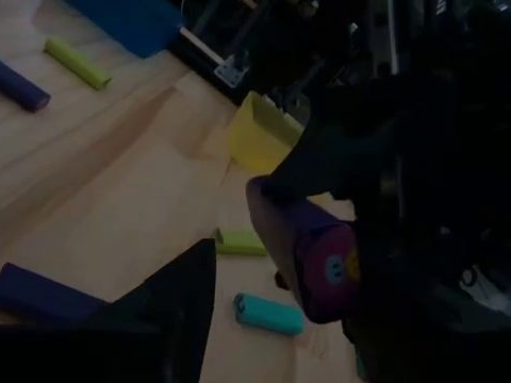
On which side, left or right, of the fingers is the yellow-green block at (95, 76)?
Left

If we only count the gripper's forward direction, how far is the yellow-green block at (95, 76) from the fingertips (m)?
~0.336 m

